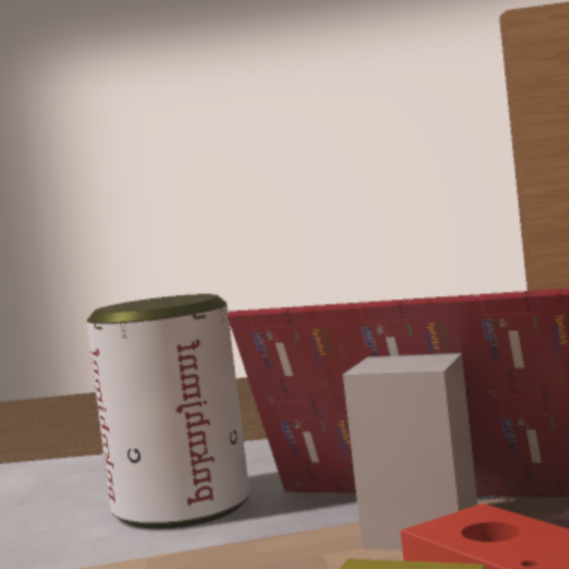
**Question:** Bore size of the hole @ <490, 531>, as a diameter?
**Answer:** 0.02m

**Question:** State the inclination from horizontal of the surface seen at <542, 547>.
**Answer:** 0°

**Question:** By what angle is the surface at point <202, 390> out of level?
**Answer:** 90°

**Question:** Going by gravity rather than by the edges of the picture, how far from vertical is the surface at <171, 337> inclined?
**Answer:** 0°

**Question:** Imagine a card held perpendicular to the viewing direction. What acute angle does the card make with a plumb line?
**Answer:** 5°

